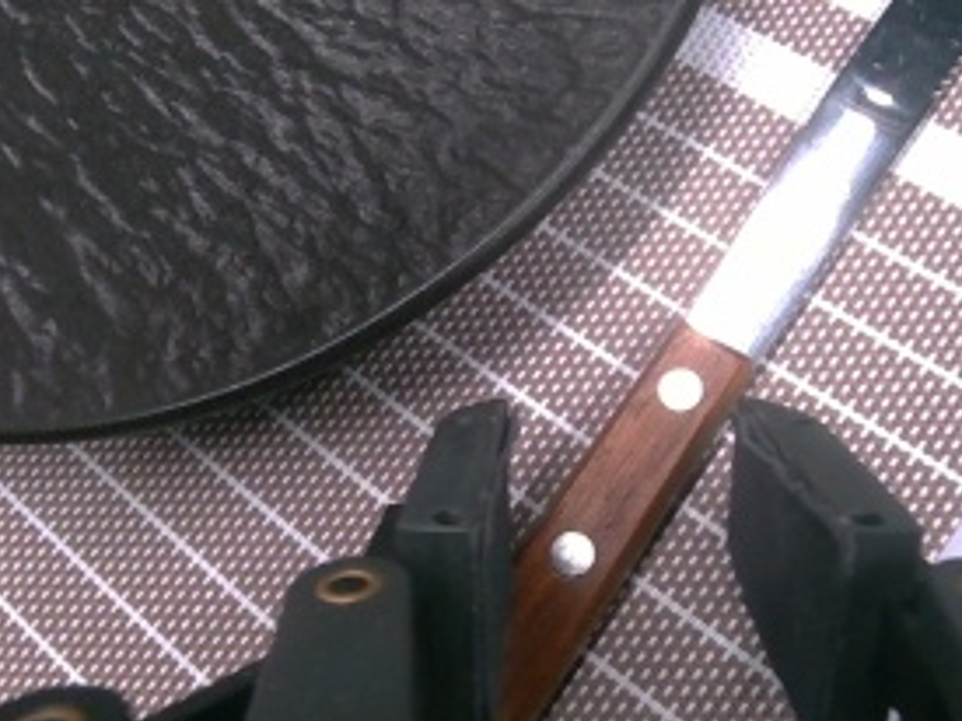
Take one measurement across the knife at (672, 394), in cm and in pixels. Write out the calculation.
Physical size ≈ 1.4 cm
Endpoints: (640, 374), (720, 425)
Size in pixels = √((720 − 640)² + (425 − 374)²) = 95 px
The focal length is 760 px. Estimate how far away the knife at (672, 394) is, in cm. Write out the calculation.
Distance from the camera = focal length × physical size ÷ size in pixels = 760 × 1.4 ÷ 95 = 11.2 cm
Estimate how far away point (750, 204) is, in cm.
12.2
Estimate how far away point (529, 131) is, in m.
0.11
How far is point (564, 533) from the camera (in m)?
0.11
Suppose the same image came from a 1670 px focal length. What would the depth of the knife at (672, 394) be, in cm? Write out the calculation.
Distance from the camera = focal length × physical size ÷ size in pixels = 1670 × 1.4 ÷ 95 = 24.6 cm
